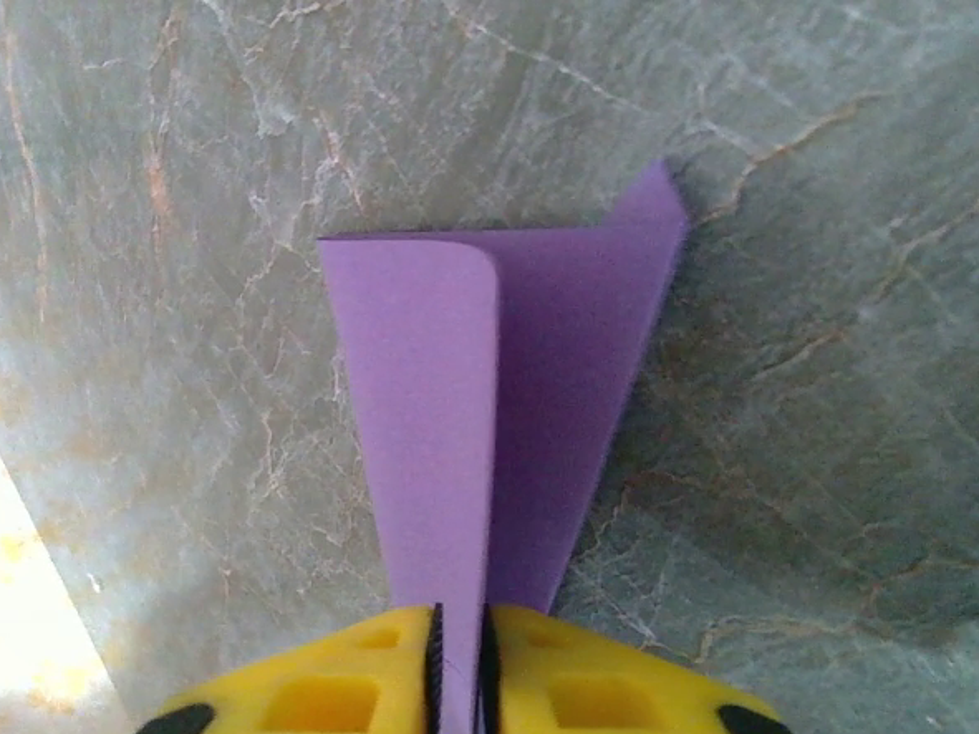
Query: how much to move the arm left or right and up or down so it lines up with the layered purple paper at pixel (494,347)
Result: Right by 5 millimetres, up by 33 millimetres
Query: How far away along the pointing direction is the layered purple paper from the gripper fingertips?
Result: Roughly 28 millimetres
